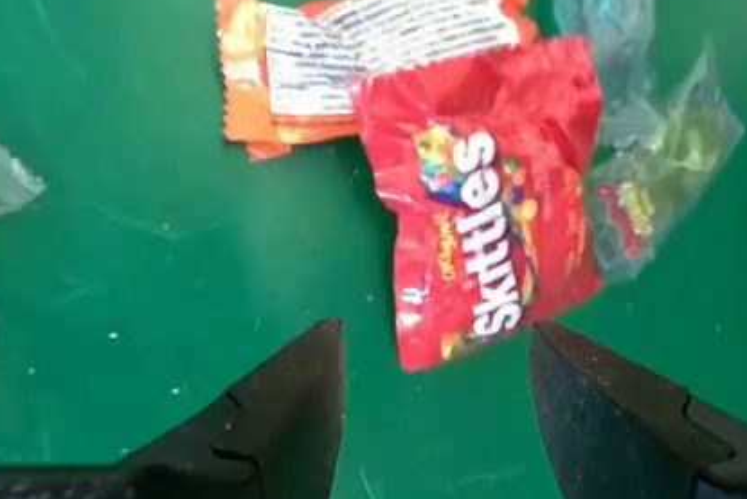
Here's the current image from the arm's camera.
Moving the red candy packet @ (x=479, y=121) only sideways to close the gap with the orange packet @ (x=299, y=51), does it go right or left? left
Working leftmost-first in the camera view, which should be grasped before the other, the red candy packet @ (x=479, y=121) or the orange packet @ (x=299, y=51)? the orange packet
